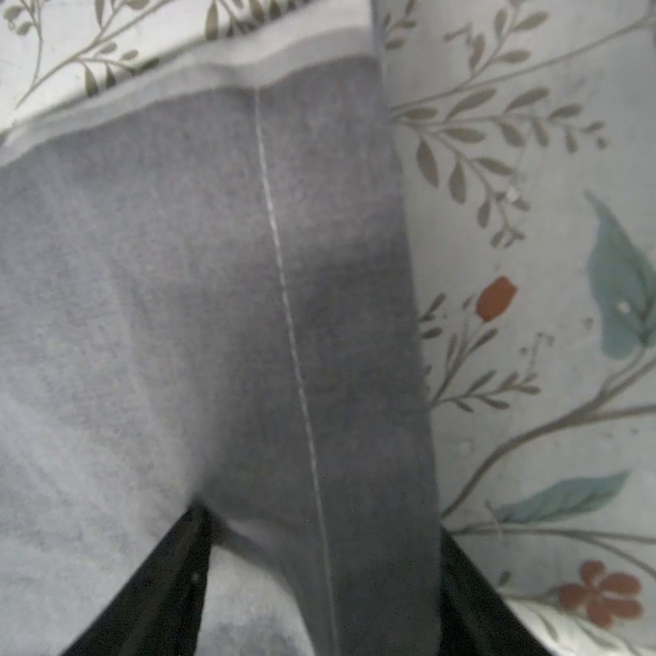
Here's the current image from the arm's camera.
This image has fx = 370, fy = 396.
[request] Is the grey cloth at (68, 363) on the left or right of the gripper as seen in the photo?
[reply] left
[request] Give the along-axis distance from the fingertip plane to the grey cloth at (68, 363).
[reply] 0.014 m
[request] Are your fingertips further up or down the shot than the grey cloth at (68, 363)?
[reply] down
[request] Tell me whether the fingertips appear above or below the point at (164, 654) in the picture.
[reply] above
